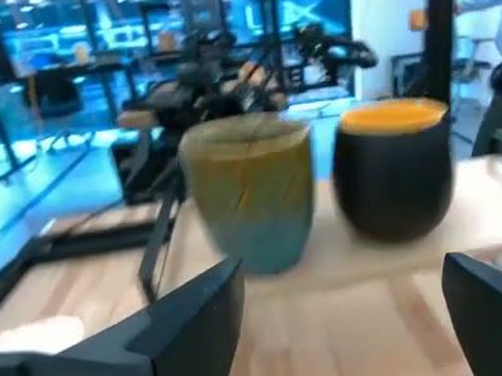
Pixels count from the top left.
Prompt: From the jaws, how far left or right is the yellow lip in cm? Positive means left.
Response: -7.2

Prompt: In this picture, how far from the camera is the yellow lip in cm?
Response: 35.9

